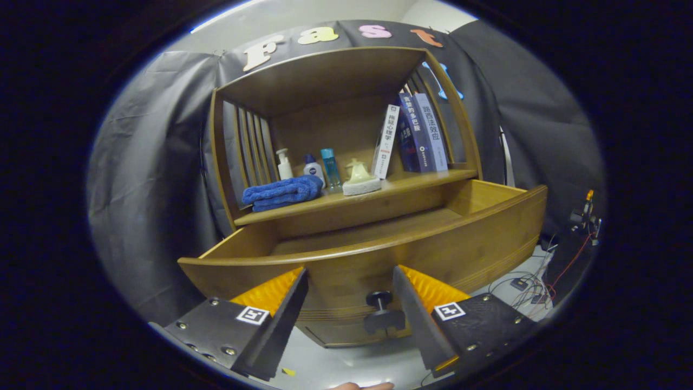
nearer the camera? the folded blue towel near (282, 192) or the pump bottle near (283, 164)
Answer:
The folded blue towel sits closer.
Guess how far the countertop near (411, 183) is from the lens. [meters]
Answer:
Close to 0.321 m.
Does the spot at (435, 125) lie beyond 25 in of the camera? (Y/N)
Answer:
N
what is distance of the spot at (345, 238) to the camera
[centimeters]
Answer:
Roughly 41.1 cm.
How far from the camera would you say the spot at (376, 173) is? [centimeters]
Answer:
I'd estimate 48.0 cm.
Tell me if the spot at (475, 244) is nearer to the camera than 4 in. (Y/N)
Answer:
N
